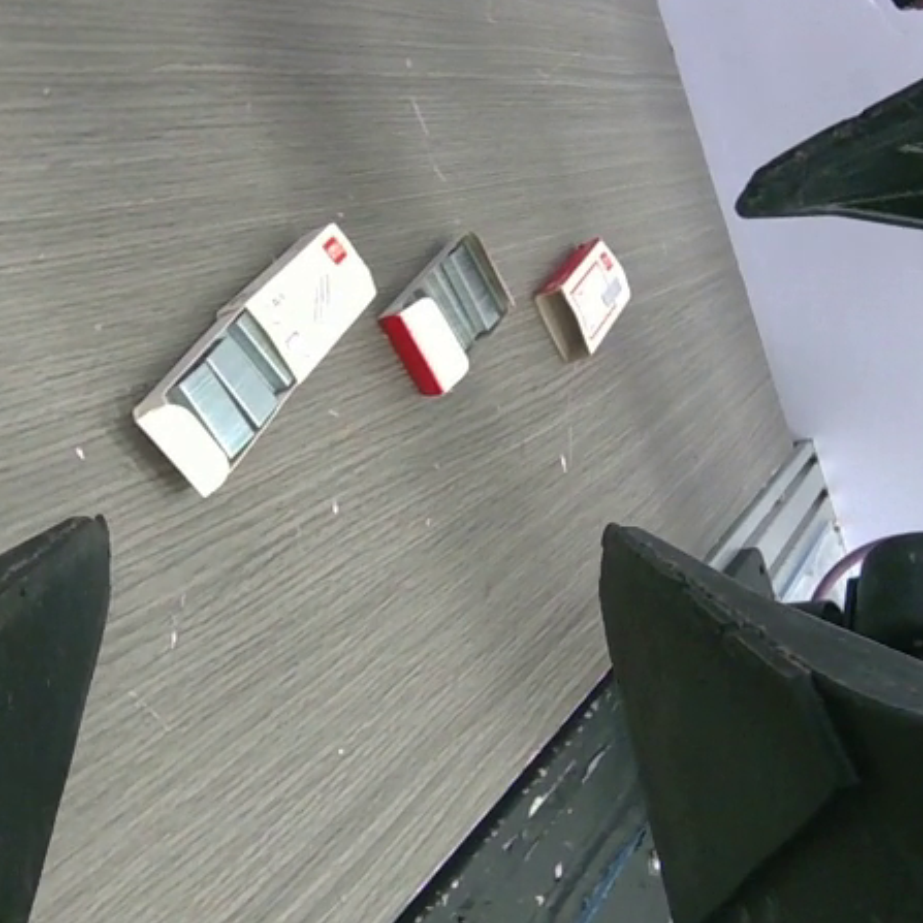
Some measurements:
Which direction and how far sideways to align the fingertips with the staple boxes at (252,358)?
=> The sideways correction needed to align the end effector with the staple boxes at (252,358) is 0.032 m left.
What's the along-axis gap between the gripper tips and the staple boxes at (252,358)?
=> Counting only the direction the gripper points, the staple boxes at (252,358) is ahead of the jaw tips by 0.108 m.
